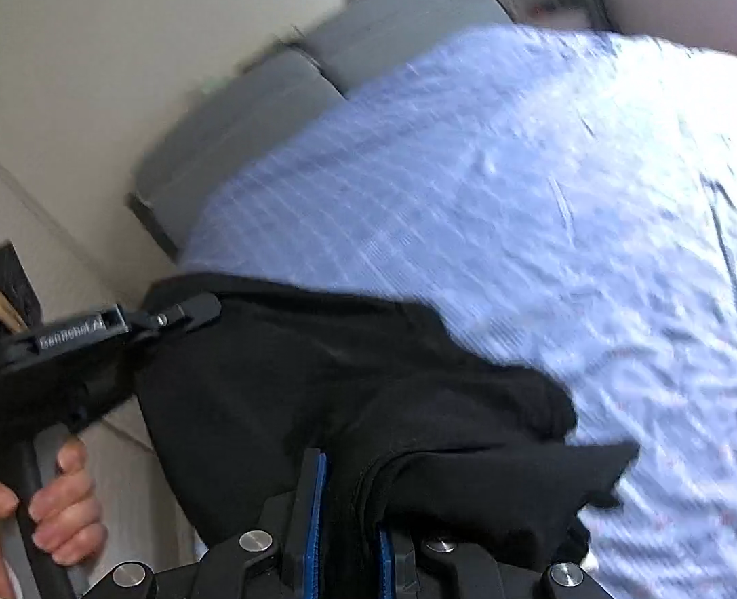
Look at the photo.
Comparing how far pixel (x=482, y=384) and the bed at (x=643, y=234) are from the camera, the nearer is pixel (x=482, y=384).
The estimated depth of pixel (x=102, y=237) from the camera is 67.3 in.
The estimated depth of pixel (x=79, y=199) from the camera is 62.3 in.
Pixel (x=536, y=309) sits 20.8 in from the camera.
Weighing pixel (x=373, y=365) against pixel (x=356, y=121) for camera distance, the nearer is pixel (x=373, y=365).
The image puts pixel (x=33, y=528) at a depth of 5.1 in.
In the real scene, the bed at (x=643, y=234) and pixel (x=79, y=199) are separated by 81.9 in, point to point.
